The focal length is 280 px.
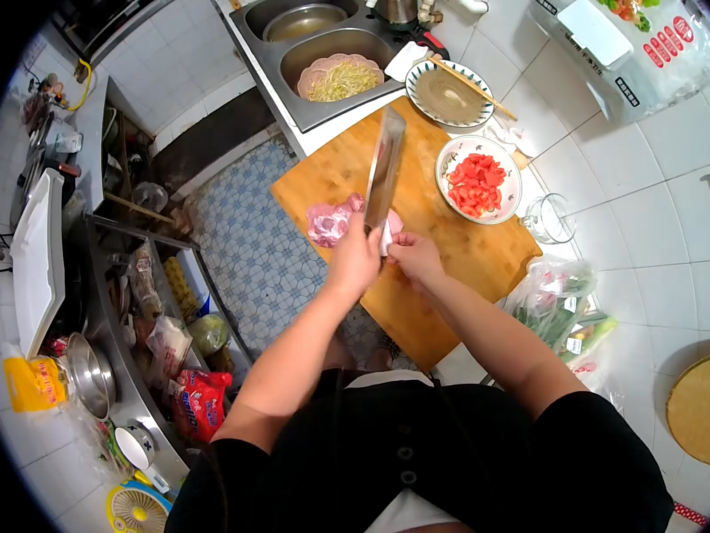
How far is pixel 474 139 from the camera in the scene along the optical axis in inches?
18.56

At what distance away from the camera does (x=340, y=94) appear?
0.648 meters

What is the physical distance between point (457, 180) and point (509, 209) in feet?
0.391

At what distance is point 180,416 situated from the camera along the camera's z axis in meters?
0.668

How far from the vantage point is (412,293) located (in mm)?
507

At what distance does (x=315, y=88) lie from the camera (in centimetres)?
69.3

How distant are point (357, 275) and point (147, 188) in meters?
1.286

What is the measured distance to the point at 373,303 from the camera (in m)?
0.496

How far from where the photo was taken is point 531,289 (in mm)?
400

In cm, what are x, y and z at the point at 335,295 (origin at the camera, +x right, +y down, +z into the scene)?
(-2.6, 3.8, 35.6)

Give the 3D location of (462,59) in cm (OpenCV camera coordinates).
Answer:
(25.2, -52.0, 50.2)

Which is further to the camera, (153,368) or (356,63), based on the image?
(153,368)

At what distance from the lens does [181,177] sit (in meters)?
1.261

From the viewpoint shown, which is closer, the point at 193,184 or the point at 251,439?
the point at 251,439

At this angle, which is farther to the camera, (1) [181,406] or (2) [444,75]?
(1) [181,406]

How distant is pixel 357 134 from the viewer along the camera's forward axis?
1.716 ft

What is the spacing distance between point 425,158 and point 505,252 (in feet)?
0.830

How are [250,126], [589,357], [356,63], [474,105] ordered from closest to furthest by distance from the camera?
[589,357], [474,105], [356,63], [250,126]

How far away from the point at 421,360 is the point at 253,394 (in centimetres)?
32.7

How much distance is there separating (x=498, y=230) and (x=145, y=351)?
1.143 meters

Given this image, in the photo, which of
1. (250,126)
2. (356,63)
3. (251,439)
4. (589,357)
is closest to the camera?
(251,439)

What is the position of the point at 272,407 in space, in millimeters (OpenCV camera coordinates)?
(-98, 161, 276)

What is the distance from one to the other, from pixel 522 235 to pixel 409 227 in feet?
0.823
